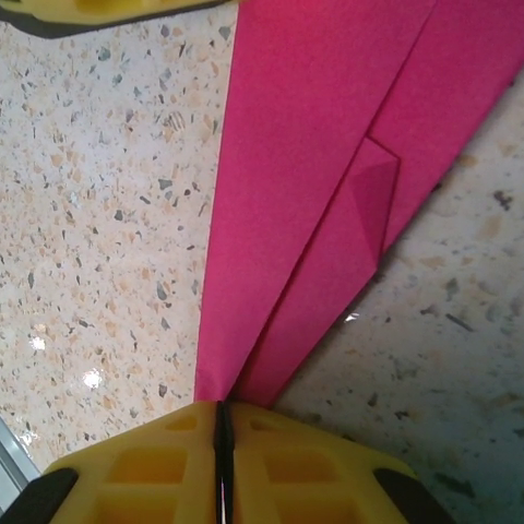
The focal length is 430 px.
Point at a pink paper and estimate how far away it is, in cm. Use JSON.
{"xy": [341, 259], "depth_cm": 7.3}
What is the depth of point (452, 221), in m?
0.06
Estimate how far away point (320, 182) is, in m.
0.07
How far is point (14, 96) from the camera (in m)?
0.13
